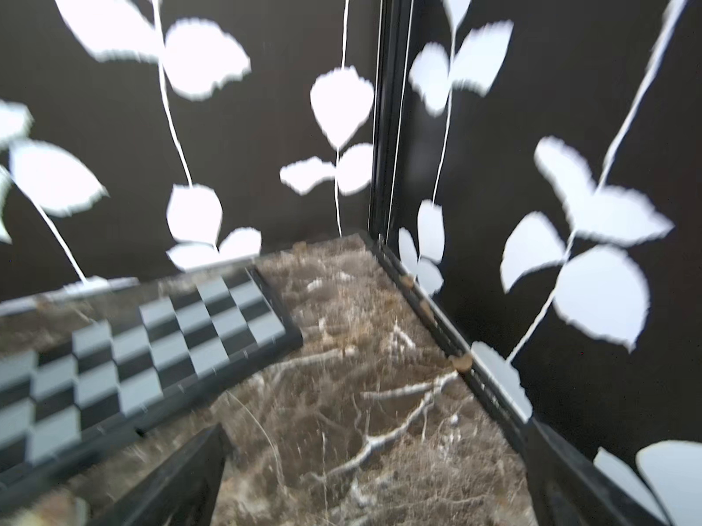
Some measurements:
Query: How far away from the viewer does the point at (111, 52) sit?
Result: 13.5 inches or so.
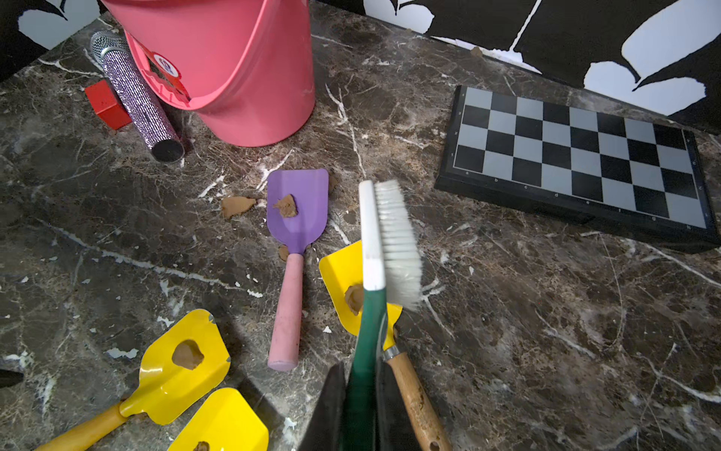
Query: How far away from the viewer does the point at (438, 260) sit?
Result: 11.0 inches or so.
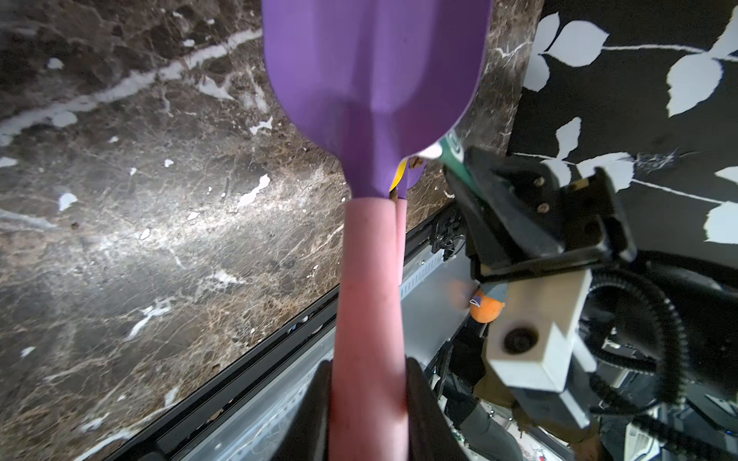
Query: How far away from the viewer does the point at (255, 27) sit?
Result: 6.3 inches or so.
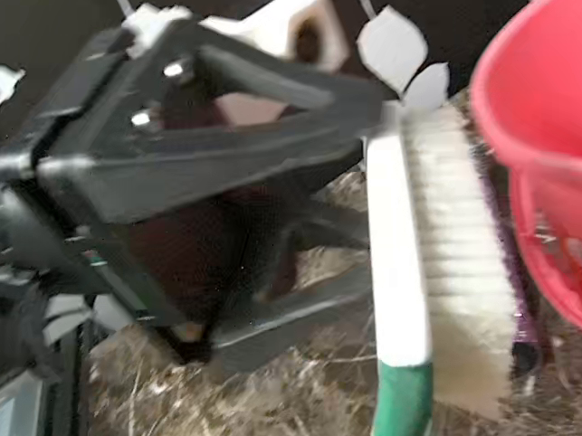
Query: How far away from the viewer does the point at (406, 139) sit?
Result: 6.1 inches or so.
